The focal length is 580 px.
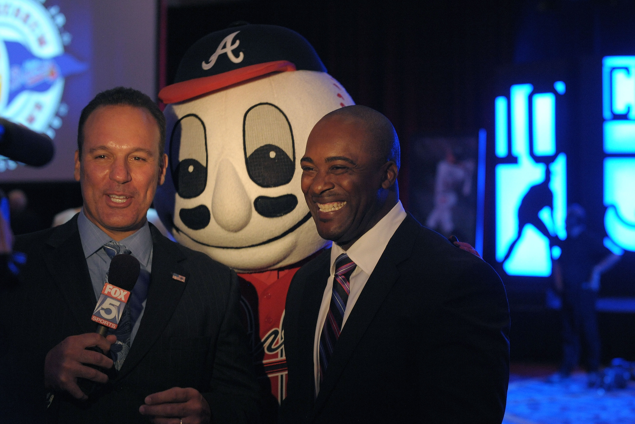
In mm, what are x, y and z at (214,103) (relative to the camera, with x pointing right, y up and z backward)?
(-399, 422, -2246)

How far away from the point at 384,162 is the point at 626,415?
14.9 feet

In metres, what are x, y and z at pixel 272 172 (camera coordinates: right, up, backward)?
(-0.17, 0.15, -2.17)

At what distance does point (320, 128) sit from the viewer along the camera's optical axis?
168cm

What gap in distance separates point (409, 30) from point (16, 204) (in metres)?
5.78

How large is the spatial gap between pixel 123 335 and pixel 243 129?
93 cm

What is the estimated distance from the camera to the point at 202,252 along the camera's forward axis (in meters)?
1.94

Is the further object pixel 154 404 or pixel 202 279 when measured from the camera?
pixel 202 279

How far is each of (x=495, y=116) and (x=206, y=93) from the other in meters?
5.03

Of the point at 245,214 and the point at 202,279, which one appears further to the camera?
the point at 245,214

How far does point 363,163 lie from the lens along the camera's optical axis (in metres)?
1.63

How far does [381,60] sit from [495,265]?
152 inches

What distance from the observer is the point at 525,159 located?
6433 mm

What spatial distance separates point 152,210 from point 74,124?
6.07 feet

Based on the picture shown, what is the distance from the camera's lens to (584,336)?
6122mm

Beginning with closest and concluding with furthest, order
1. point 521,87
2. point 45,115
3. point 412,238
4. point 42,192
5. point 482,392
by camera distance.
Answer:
point 482,392
point 412,238
point 45,115
point 521,87
point 42,192

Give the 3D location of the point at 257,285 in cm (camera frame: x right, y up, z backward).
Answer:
(-23, -29, -224)

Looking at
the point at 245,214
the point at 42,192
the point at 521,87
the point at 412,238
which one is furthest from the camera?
the point at 42,192

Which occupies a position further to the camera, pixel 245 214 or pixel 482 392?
pixel 245 214

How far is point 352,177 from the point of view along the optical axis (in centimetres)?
162

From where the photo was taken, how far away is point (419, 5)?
8.44m

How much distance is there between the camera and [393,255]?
5.21ft

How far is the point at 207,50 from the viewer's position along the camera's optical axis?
7.71 ft
